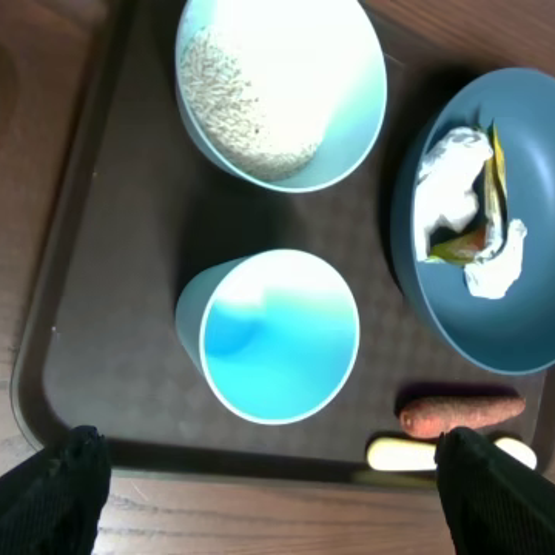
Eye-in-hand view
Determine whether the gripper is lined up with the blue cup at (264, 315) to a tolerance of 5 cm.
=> No
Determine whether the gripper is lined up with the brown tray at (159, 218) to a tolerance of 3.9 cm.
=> No
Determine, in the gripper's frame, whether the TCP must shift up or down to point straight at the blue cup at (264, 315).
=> Down
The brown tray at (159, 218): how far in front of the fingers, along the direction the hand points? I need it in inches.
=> 7.6 in
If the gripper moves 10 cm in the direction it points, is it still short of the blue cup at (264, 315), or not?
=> Yes
